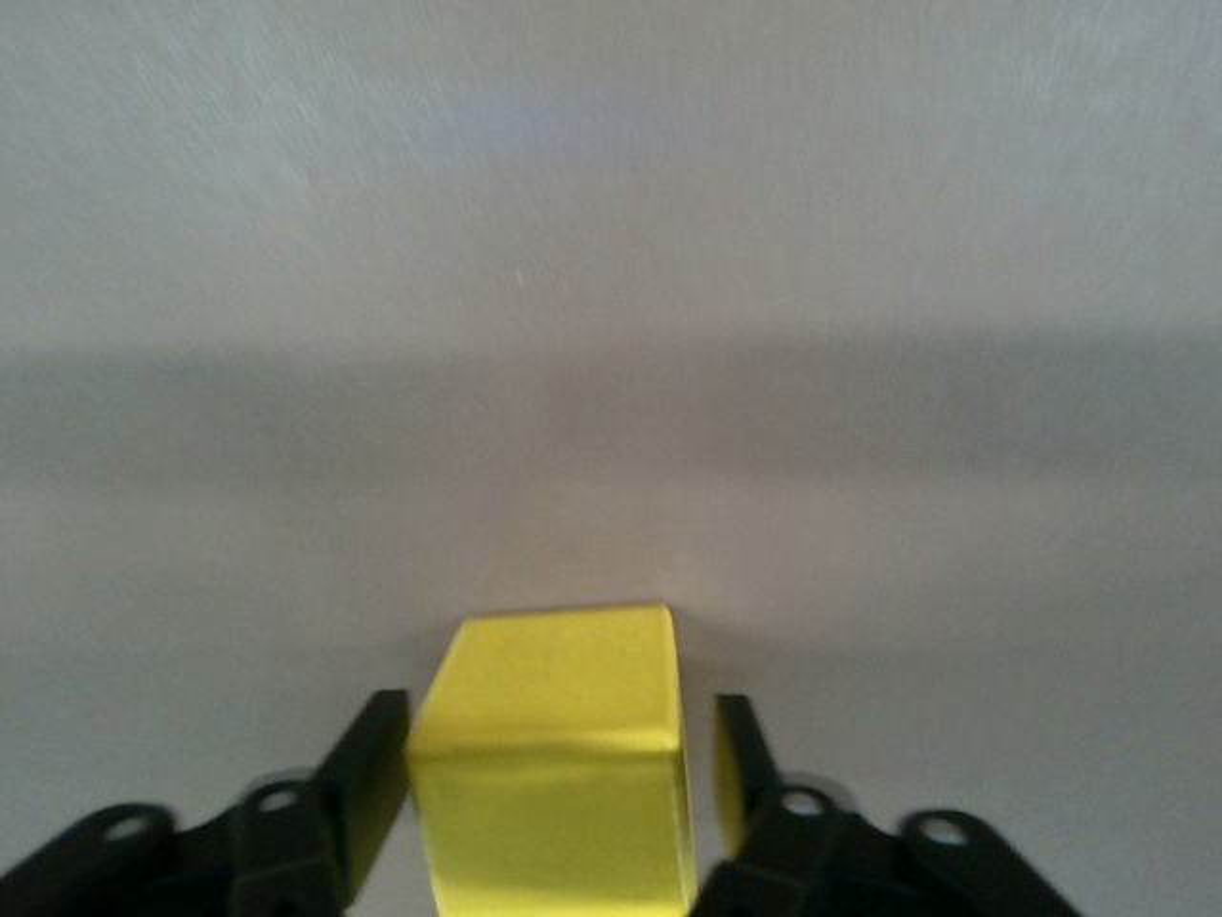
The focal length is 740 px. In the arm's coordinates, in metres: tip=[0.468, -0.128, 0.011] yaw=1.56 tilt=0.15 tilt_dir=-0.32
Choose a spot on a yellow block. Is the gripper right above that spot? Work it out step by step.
Yellow block: pixel (545, 744)
Spot straight below the gripper: (567, 730)
Error right in the picture ≈ -0.001 m
Error up in the picture ≈ 0.017 m
Picture right, in the arm's axes = (cos(yaw), sin(yaw)) = (cos(1.56), sin(1.56)) = (0.011, 1.000)
Picture up, in the arm's axes = (-sin(yaw), cos(yaw)) = (-1.000, 0.011)
Move = error right · picture right + error up · picture up = -0.001 · (0.011, 1.000) + 0.017 · (-1.000, 0.011) = (-0.017, -0.001) m
New position = tip + move = (0.468, -0.128) + (-0.017, -0.001) = (0.451, -0.129) m
Distance to move = √((-0.017)² + (-0.001)²) = 0.017 m
Lined up (within 0.02 m)? 0.017 < 0.02, so yes
